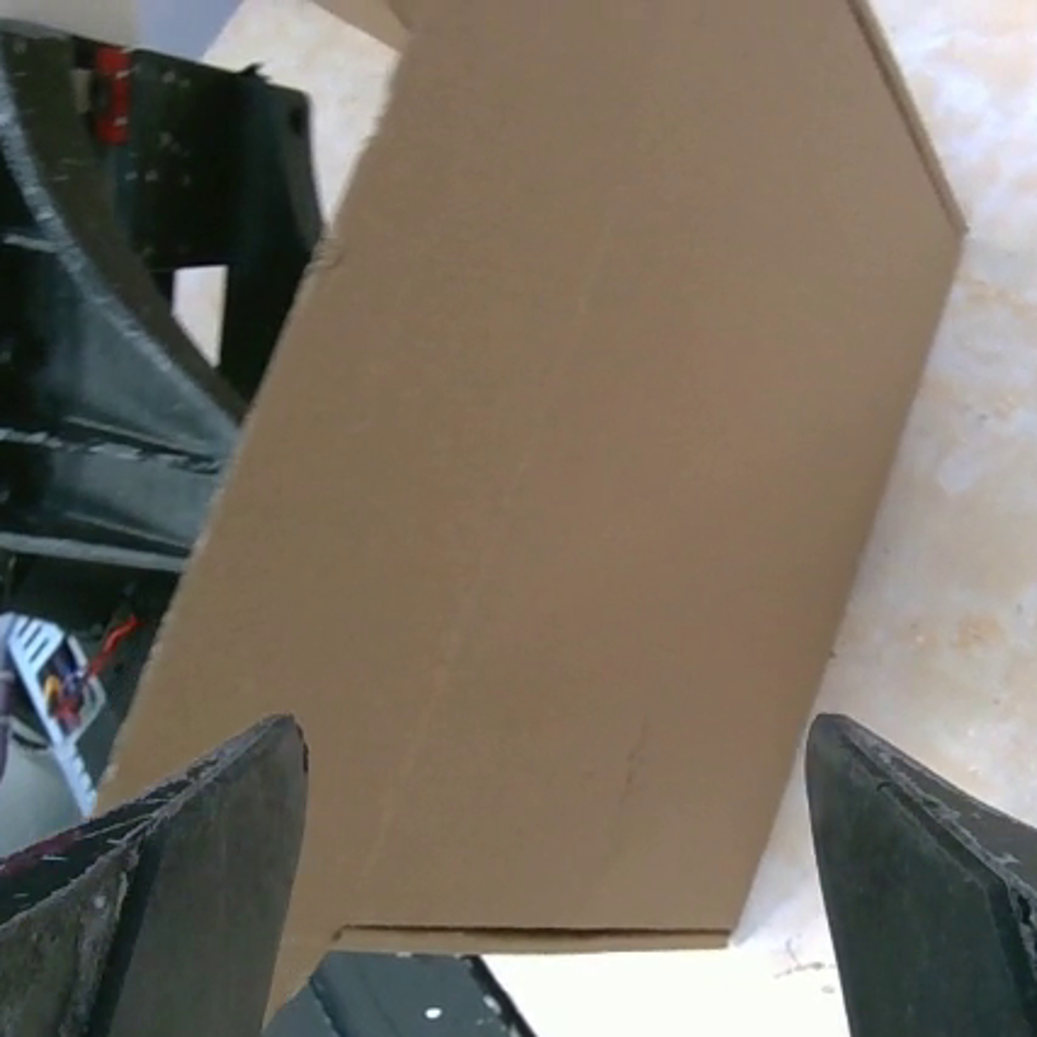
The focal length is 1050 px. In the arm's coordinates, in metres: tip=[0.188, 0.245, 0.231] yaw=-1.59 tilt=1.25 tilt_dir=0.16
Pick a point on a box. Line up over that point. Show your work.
Box: at (520, 576)
Going straight down, the gripper lands at: (889, 859)
Gap right in the picture ≈ -0.035 m
Gap up in the picture ≈ 0.045 m
Picture right, in the arm's axes = (cos(yaw), sin(yaw)) = (cos(-1.59), sin(-1.59)) = (-0.019, -1.000)
Picture up, in the arm's axes = (-sin(yaw), cos(yaw)) = (1.000, -0.019)
Move = gap right × picture right + gap up × picture up = -0.035 × (-0.019, -1.000) + 0.045 × (1.000, -0.019) = (0.046, 0.034) m
Goal = tip + move = (0.188, 0.245) + (0.046, 0.034) = (0.234, 0.279) m
Distance to move = √(0.046² + 0.034²) = 0.057 m
Already lined up (within 0.02 m)? 0.057 ≥ 0.02, so no
